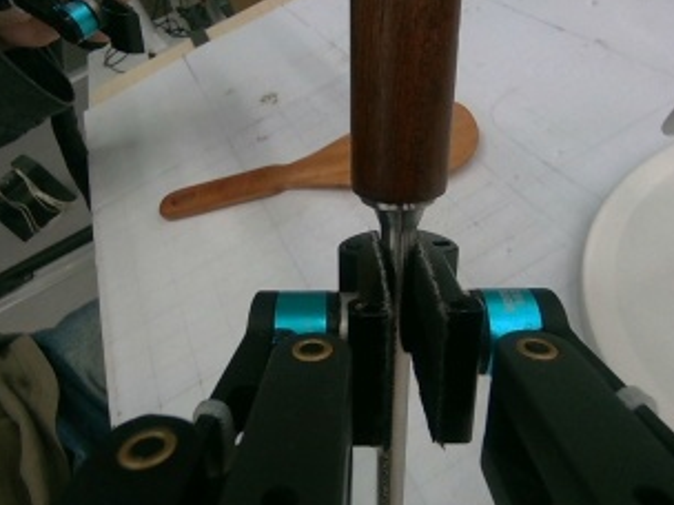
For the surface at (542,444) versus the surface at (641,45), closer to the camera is the surface at (542,444).
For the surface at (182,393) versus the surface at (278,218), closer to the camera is the surface at (182,393).
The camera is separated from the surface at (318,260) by 0.28 meters.
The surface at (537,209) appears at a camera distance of 0.25 meters.
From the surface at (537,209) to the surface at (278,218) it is 0.15 meters.
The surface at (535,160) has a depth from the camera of 0.27 meters.
